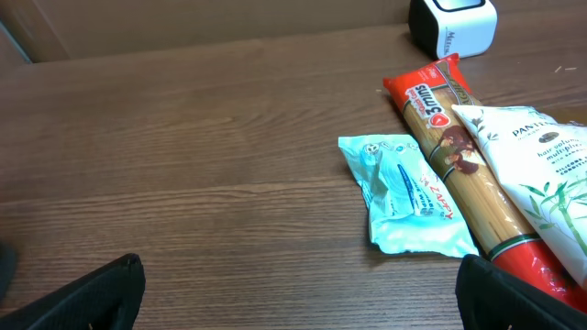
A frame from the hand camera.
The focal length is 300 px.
Straight-line range from the fingertips to the teal packet @ [403, 192]: 0.176 m.
